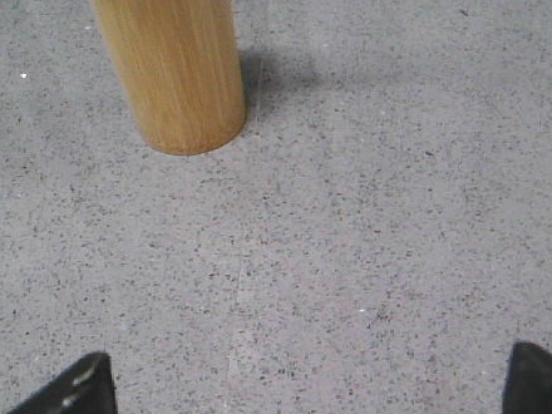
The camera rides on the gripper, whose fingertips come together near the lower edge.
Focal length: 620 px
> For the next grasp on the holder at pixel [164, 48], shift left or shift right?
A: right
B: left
B
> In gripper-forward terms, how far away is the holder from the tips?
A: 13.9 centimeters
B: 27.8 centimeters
B
